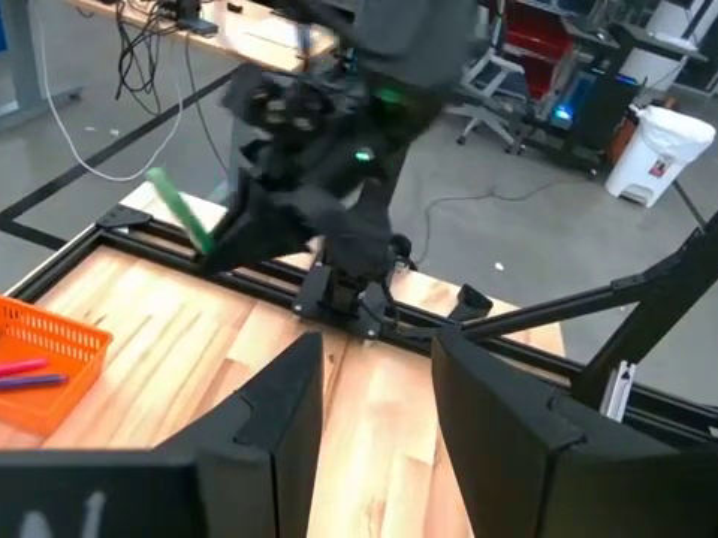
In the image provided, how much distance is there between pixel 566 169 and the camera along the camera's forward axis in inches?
158.41

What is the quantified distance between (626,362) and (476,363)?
649mm

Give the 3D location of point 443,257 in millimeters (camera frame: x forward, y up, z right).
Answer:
(2555, 58, 438)

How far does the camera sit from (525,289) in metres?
2.529

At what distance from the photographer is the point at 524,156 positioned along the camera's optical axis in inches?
157.08

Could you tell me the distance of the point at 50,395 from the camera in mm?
502

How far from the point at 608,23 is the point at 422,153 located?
1.715 meters

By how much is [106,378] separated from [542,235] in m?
2.880

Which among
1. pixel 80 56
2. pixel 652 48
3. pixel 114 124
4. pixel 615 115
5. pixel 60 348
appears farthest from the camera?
pixel 615 115

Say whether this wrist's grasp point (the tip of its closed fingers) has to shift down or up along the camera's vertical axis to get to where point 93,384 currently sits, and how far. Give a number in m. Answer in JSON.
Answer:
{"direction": "down", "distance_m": 0.110}

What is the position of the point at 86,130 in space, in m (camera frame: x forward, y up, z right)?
(2.547, 0.750, -1.480)

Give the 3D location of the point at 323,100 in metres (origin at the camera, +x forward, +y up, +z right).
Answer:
(0.302, 0.105, -0.022)

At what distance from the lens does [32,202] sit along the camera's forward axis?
2.016 m

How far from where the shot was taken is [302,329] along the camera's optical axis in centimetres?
68.1

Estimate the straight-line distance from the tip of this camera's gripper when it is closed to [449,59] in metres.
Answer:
0.214

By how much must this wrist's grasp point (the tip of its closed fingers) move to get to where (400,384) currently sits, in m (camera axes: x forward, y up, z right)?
(0.541, -0.135, 0.049)

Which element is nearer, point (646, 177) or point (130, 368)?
point (130, 368)

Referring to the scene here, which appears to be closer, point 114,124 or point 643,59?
point 114,124

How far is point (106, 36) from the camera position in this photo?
3533 mm

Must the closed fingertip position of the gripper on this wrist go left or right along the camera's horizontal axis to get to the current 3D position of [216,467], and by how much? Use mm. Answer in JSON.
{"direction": "left", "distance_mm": 16}

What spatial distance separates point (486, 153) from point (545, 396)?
13.140ft

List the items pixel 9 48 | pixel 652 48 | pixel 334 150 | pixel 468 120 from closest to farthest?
pixel 334 150 → pixel 9 48 → pixel 652 48 → pixel 468 120

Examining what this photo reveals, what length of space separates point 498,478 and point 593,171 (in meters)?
4.381

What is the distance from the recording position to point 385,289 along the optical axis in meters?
0.697

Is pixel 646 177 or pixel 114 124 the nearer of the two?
pixel 114 124

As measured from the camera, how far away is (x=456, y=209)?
3002 mm

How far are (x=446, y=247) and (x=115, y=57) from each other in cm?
266.7
